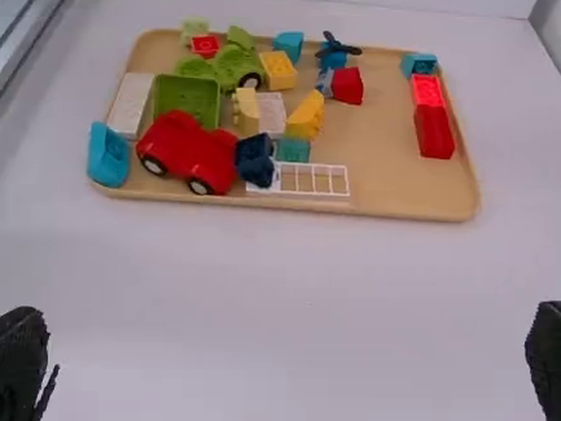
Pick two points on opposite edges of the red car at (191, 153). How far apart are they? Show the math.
Real size ~ 9.2 cm
Edge pixels: (147, 132), (236, 174)
Size in pixels = sqrt((236 - 147)**2 + (174 - 132)**2) = 98 px
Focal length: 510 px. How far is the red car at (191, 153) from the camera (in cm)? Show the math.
Distance = focal length * real size / size in pixels = 510 * 9.2 / 98 = 47.9 cm
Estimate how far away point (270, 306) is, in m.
0.405
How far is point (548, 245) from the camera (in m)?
0.477
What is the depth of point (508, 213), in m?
0.500
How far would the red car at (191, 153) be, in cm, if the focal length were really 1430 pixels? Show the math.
Distance = focal length * real size / size in pixels = 1430 * 9.2 / 98 = 134.2 cm
